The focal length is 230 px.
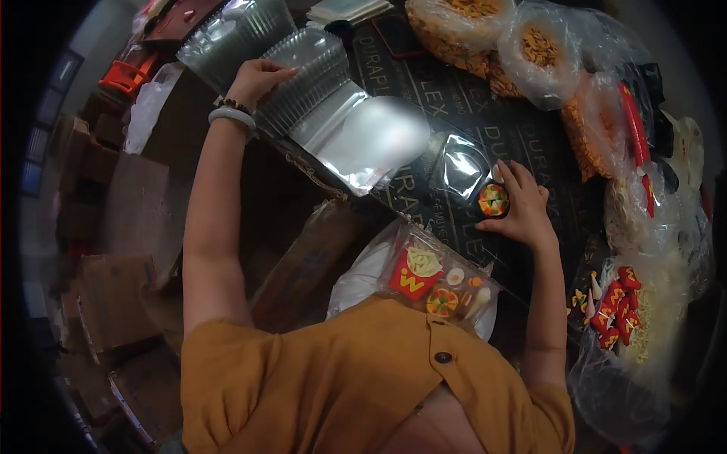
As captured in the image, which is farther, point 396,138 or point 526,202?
point 396,138

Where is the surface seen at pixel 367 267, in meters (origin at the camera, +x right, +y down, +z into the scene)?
(-0.017, 0.087, 0.495)

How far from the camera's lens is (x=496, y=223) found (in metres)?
0.344

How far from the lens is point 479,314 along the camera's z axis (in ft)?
1.254

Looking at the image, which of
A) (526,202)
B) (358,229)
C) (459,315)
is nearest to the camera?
(526,202)

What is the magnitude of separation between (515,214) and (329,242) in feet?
1.173

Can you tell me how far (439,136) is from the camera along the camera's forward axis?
39.2 centimetres

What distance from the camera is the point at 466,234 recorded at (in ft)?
1.247

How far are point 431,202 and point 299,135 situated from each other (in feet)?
0.906

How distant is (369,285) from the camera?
0.455 meters

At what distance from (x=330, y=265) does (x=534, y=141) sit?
55.4 centimetres

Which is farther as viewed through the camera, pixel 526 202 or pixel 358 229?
pixel 358 229

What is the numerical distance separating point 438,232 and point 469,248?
0.209 ft

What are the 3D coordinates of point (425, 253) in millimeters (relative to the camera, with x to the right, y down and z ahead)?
(86, 46, 391)

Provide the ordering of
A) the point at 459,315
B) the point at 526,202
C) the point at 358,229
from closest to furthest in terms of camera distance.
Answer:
the point at 526,202 → the point at 459,315 → the point at 358,229

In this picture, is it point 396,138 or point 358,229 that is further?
point 358,229

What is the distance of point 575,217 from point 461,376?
1.378 ft

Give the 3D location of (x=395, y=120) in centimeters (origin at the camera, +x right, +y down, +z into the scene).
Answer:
(3.7, -19.5, 39.7)

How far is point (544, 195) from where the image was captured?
1.031 ft

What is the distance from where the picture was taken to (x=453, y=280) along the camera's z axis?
38.3 cm

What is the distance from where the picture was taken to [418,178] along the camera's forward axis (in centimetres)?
39.1

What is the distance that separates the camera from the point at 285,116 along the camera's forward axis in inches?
14.23

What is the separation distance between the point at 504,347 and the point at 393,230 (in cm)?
51.8
